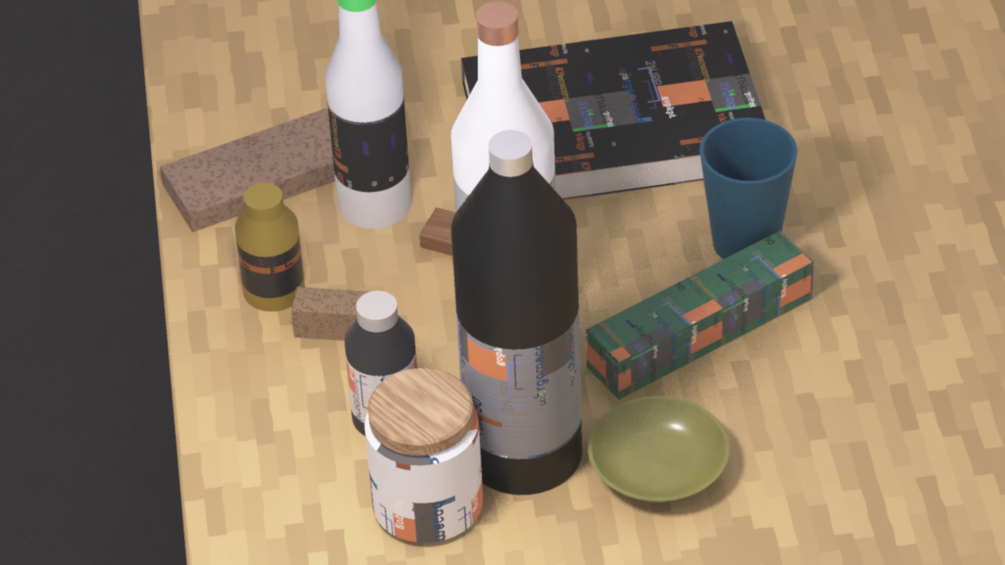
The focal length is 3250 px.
Question: Depth estimate for the box near (324, 312), please.
A. 250 cm B. 467 cm
Answer: A. 250 cm

Question: Please determine how far apart the box near (324, 312) and the bottle near (268, 249) are.
A. 3 cm B. 2 cm C. 6 cm D. 1 cm
Answer: C. 6 cm

Question: how about the bottle near (268, 249), is it farther than 100 cm from the camera
A. Yes B. No
Answer: A. Yes

Question: Would you say the book near (635, 104) lies more than 600 cm from where the camera is?
A. No B. Yes
Answer: A. No

Question: Which is closer: the point at (98, 105), the cup near (746, 181)?
A. the cup near (746, 181) B. the point at (98, 105)
Answer: A. the cup near (746, 181)

